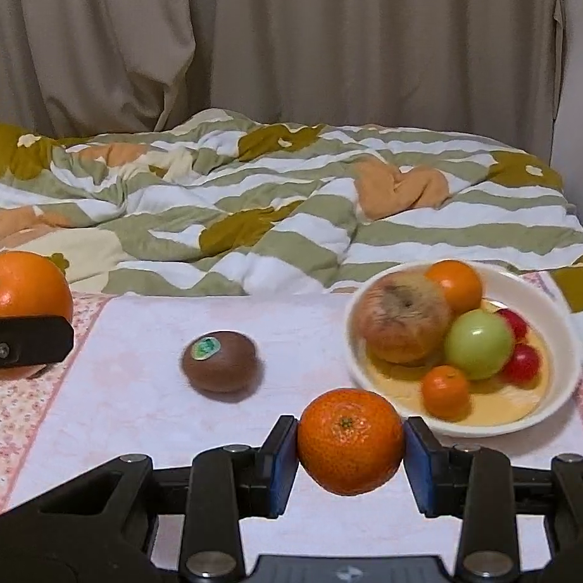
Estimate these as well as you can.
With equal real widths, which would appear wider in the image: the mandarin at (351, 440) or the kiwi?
the mandarin
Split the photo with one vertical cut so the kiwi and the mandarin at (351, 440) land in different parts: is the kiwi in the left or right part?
left
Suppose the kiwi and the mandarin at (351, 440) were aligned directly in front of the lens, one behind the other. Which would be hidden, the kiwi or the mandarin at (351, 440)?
the kiwi
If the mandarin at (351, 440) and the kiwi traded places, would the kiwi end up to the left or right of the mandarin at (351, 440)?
right
